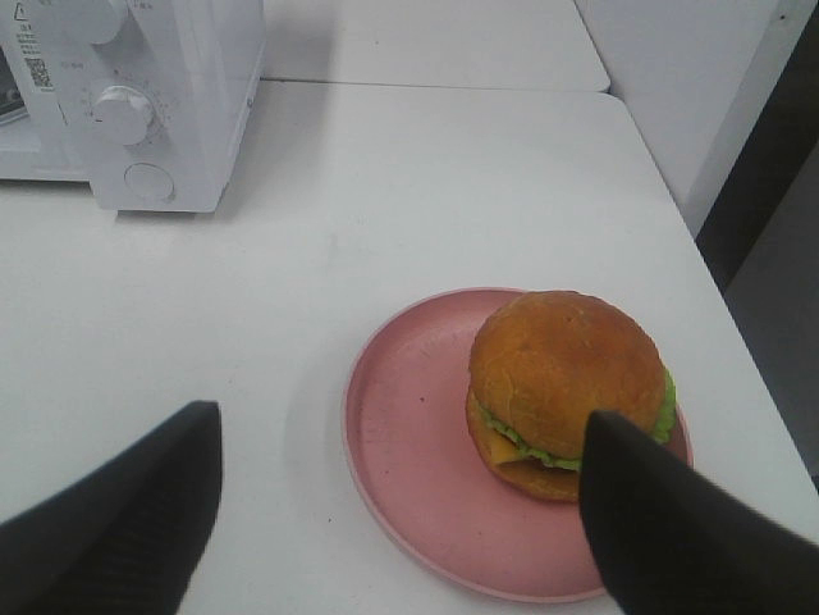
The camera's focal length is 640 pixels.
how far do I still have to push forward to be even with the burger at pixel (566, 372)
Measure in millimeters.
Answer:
~162 mm.
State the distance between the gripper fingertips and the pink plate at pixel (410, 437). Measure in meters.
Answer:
~0.274 m.
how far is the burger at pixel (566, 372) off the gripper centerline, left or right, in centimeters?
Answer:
7.6 cm right.
